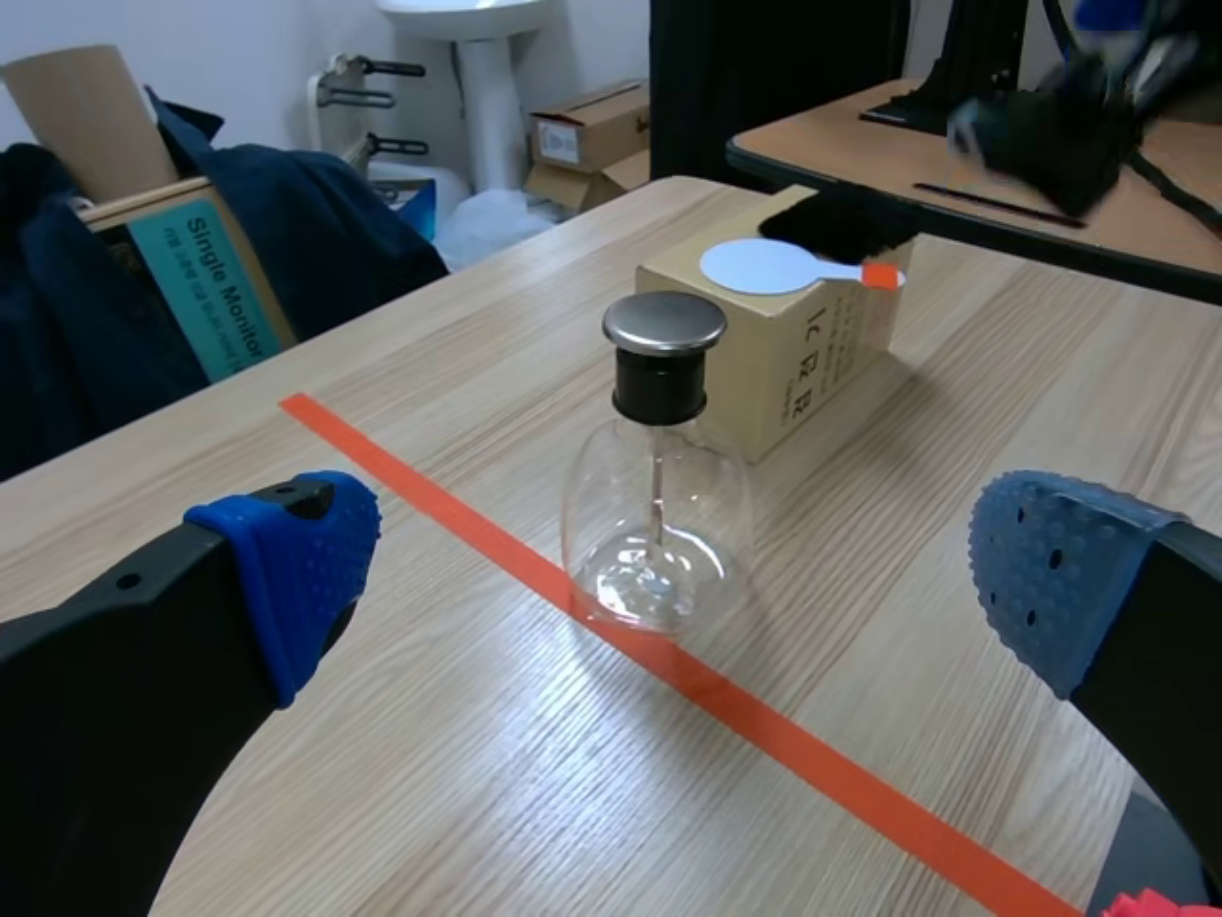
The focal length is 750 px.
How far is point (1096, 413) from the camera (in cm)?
48.7
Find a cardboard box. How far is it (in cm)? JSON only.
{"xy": [812, 363], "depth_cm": 45.7}
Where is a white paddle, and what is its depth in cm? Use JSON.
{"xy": [760, 268], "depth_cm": 42.5}
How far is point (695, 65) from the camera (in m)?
1.119
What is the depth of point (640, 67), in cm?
253.6
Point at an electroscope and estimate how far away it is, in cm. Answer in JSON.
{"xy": [655, 488], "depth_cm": 32.8}
